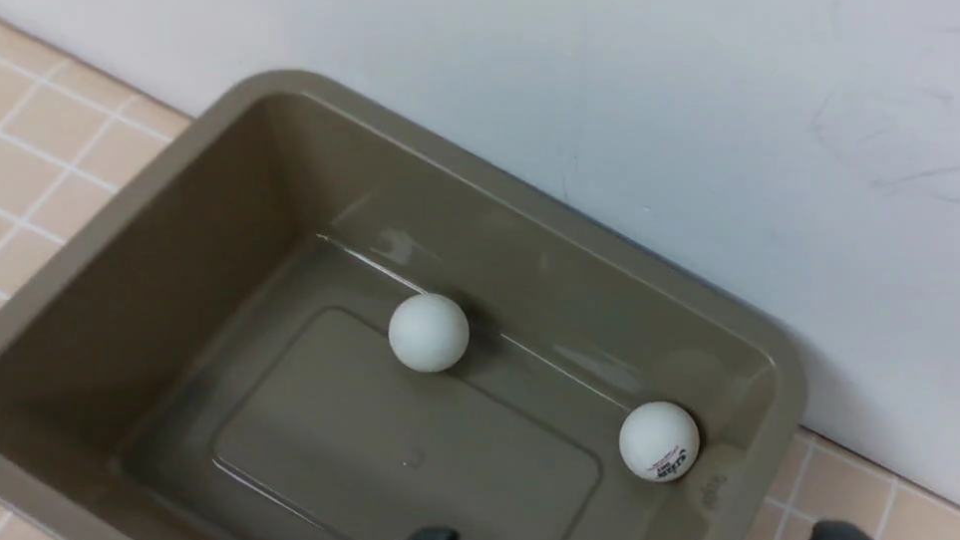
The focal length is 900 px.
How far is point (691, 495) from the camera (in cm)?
42.9
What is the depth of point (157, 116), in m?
0.531
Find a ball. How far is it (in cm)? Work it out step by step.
Position in the image: (430, 321)
Endpoints: (388, 333), (469, 333)
Apparent span = 469 - 388 = 81 px
Actual span ≈ 4.0 cm
Depth = focal length * actual span / apparent span = 900 * 4.0 / 81 = 44.4 cm
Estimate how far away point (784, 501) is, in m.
0.478
